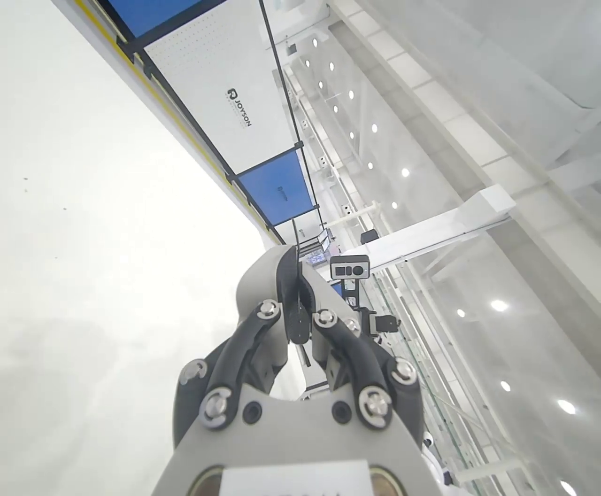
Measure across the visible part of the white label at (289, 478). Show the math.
True size ≈ 3.2 cm
Endpoints: (222, 478), (370, 478)
Size in the image = 370 - 222 = 148 px
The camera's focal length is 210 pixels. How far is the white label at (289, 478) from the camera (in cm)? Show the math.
Depth = focal length * true size / size in the image = 210 * 3.2 / 148 = 4.5 cm
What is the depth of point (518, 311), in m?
3.330
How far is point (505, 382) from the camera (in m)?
3.753
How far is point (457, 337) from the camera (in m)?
4.627
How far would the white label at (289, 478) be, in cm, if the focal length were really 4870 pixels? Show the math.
Depth = focal length * true size / size in the image = 4870 * 3.2 / 148 = 105.3 cm
